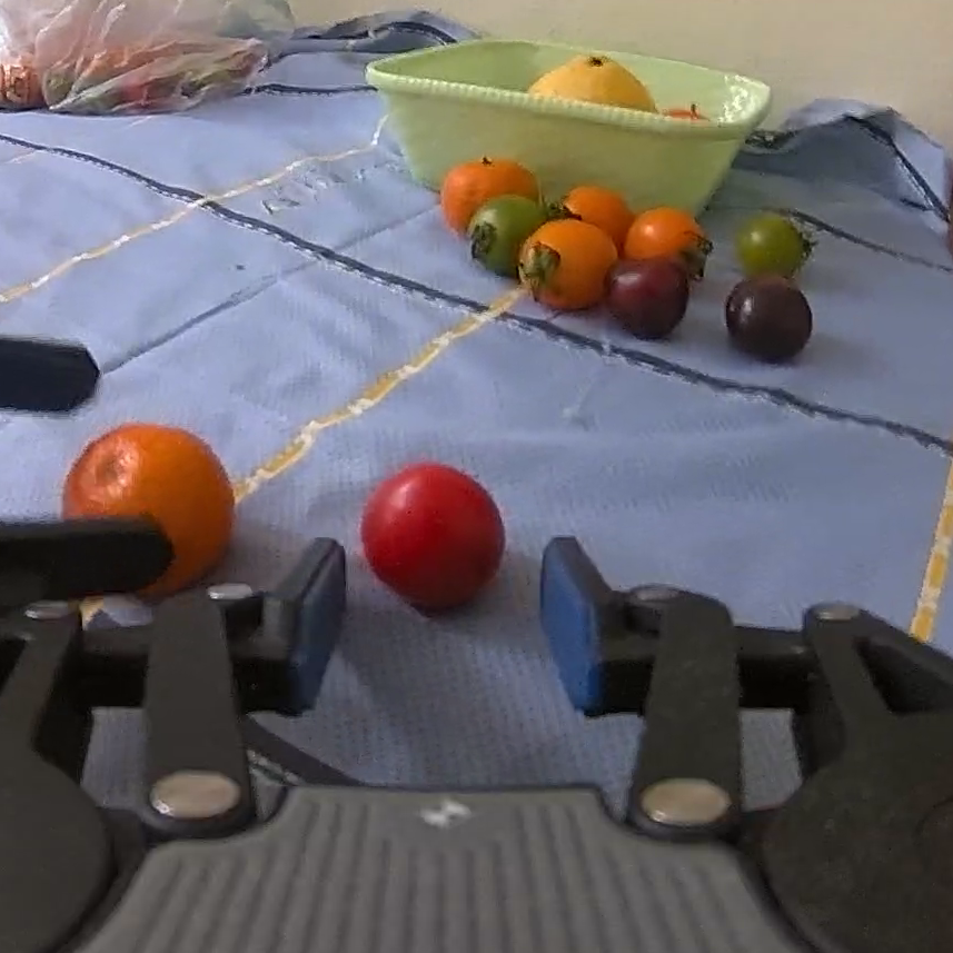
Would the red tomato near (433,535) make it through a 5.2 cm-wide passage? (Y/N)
Y
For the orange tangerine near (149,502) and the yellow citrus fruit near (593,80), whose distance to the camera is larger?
the yellow citrus fruit
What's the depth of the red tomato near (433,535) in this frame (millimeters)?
146 mm
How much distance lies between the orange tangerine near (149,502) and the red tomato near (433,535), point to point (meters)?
0.058 m
